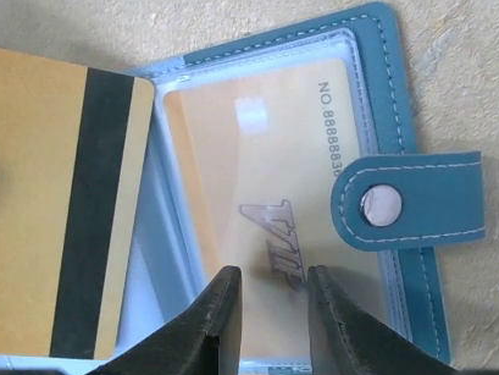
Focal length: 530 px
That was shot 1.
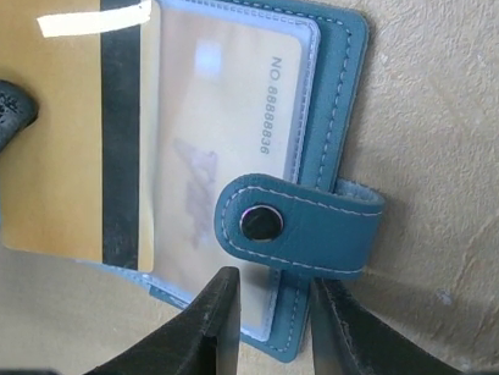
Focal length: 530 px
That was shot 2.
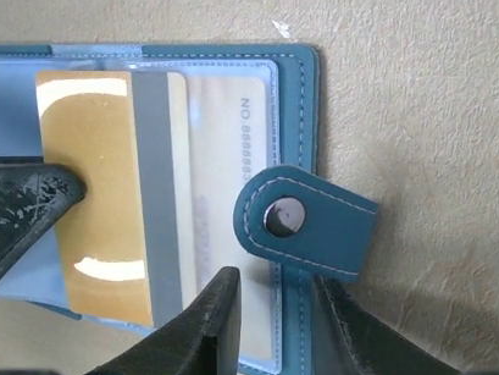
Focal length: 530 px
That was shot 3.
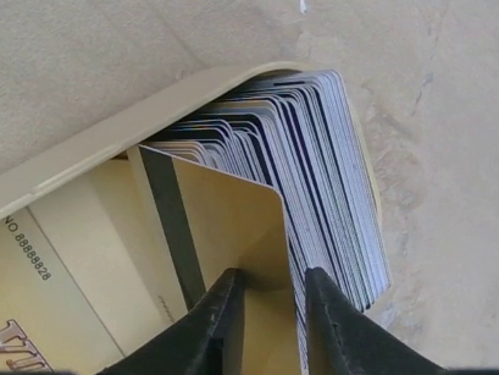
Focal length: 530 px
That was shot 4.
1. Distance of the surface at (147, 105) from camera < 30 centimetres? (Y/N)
Y
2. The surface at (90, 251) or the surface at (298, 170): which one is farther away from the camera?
surface at (90, 251)
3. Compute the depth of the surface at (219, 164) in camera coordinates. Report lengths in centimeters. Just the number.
14.4
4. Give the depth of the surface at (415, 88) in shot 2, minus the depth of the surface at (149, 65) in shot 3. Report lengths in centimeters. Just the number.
-3.7
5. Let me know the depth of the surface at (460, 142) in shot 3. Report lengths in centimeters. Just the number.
12.0
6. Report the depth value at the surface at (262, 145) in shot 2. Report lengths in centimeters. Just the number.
14.0
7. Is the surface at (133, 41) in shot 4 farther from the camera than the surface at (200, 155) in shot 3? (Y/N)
Y
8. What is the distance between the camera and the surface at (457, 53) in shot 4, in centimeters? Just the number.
28.5
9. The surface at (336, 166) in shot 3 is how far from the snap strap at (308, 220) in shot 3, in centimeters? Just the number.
2.4
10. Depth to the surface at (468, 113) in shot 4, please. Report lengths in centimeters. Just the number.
30.0
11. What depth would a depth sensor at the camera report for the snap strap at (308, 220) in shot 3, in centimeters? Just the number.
12.1
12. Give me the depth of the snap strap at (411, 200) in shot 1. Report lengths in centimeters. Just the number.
12.3
